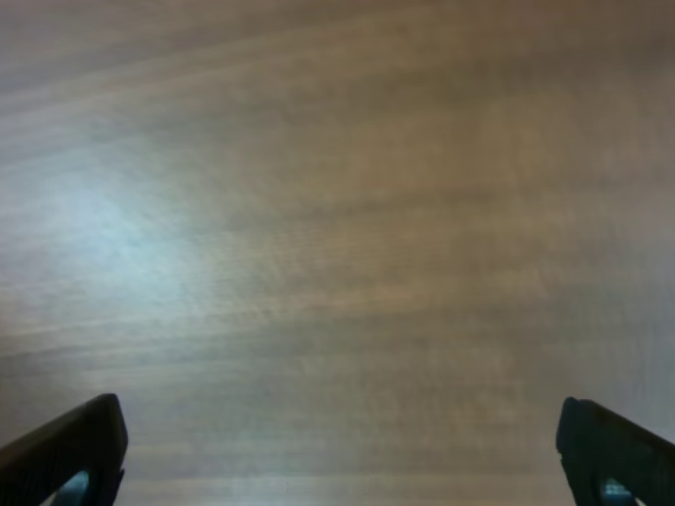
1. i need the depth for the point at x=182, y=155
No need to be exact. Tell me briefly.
Maybe 10 in.
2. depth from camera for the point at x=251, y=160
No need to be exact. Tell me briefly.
Roughly 10 in.
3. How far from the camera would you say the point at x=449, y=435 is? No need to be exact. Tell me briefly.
Close to 9 in.
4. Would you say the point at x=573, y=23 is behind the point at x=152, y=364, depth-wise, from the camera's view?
no
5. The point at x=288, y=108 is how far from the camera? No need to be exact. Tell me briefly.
9 in, roughly.
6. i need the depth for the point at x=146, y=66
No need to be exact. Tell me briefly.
Estimated at 10 in.
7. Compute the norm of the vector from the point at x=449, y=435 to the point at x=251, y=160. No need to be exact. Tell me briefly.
I get 7 in.
